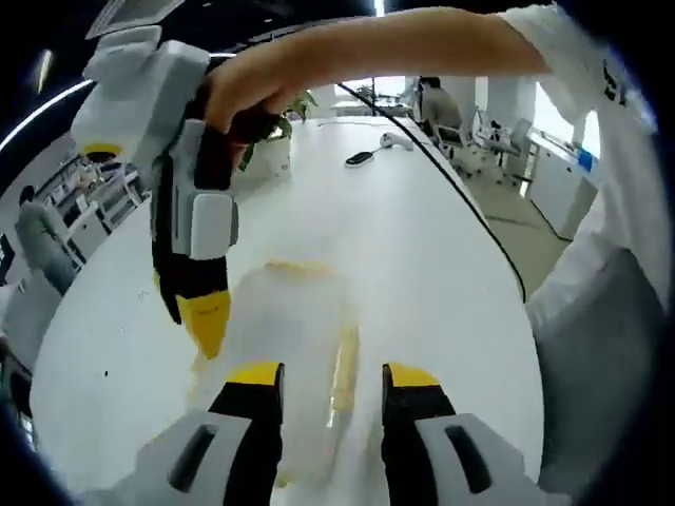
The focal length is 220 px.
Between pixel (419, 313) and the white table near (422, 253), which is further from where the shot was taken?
That would be the white table near (422, 253).

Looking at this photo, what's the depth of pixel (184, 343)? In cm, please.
That's 23.6 cm.

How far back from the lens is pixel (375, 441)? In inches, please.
The depth is 5.8 in.

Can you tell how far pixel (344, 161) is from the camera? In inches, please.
It's 24.5 in away.

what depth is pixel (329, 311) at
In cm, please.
It's 25.7 cm away.

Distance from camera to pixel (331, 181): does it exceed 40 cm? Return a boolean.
true

